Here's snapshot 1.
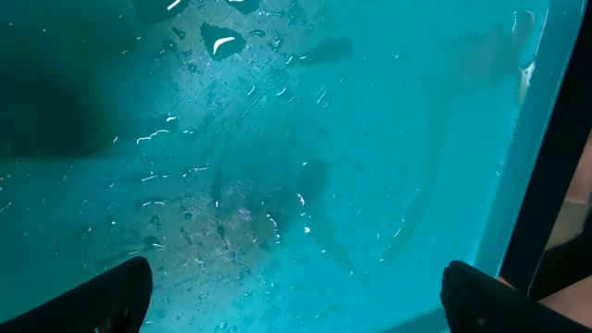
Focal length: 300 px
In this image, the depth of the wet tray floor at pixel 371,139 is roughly 18 cm.
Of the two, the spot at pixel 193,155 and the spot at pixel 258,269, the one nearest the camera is the spot at pixel 193,155.
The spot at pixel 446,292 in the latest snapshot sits 9 cm from the camera.
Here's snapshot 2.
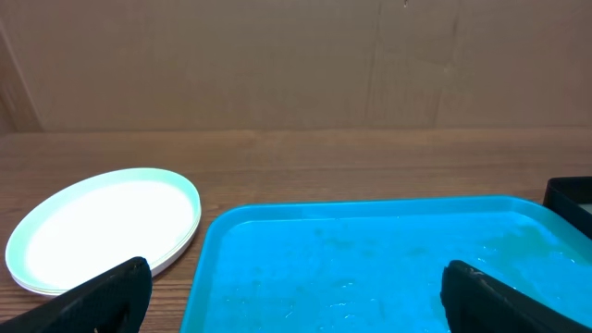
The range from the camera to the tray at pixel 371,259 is 31 cm.
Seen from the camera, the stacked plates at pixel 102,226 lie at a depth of 35 cm.
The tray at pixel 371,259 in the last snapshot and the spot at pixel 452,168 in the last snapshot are 25 cm apart.
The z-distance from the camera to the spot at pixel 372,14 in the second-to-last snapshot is 15 cm.
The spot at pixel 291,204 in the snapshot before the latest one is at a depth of 17 cm.
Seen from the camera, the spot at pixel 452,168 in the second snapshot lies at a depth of 47 cm.
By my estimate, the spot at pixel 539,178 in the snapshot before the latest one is 23 cm from the camera.
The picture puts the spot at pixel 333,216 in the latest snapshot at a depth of 37 cm.
